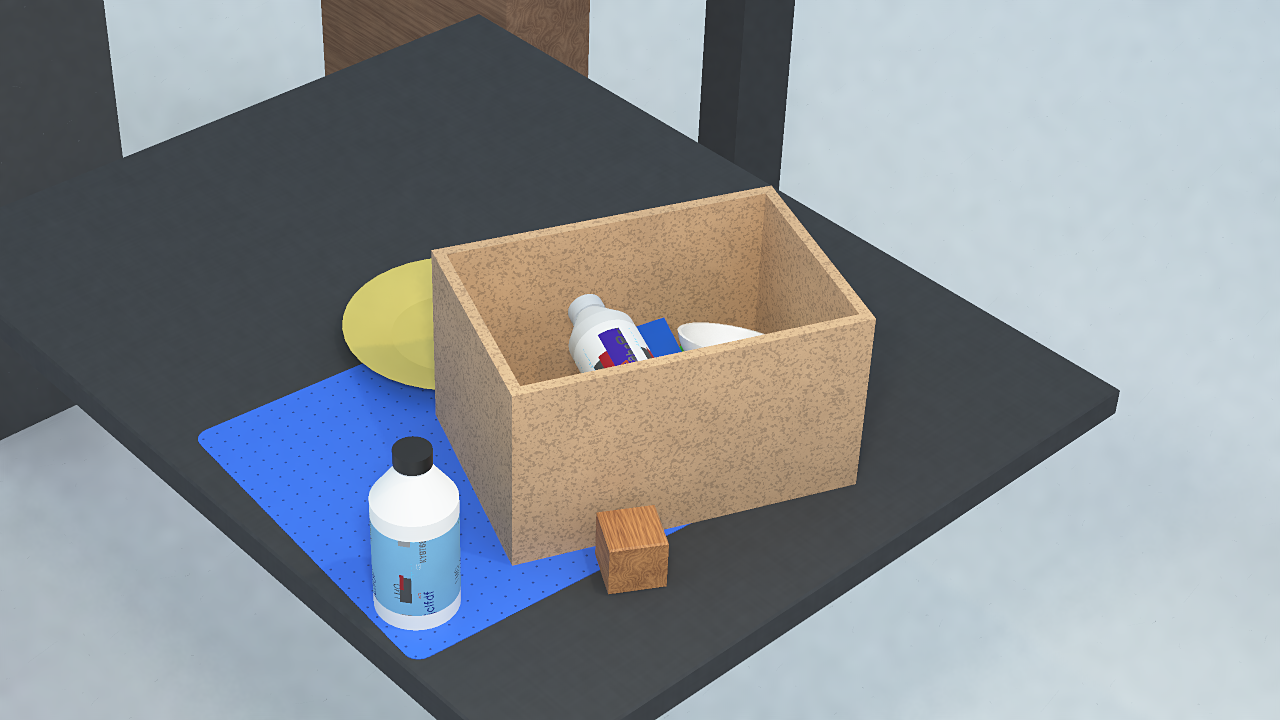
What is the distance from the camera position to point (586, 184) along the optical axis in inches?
87.39

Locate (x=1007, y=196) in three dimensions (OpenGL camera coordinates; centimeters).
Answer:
(61.8, 27.5, -381.0)

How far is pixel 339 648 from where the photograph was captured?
9.552 feet

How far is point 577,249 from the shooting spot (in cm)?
186.7

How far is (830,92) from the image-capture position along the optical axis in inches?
159.87

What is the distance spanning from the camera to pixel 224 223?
7.036ft

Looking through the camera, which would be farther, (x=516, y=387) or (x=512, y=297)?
(x=512, y=297)

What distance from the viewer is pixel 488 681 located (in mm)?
1681

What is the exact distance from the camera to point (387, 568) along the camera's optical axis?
168.9 cm

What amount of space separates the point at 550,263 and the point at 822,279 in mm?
224

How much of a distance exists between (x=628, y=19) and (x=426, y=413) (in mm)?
2423

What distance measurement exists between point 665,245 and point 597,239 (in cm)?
6.4

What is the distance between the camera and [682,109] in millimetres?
3996

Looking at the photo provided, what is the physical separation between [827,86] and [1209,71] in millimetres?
717

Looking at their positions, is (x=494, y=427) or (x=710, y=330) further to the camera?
(x=710, y=330)

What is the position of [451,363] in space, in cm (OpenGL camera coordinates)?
(-15.3, -0.3, -183.7)
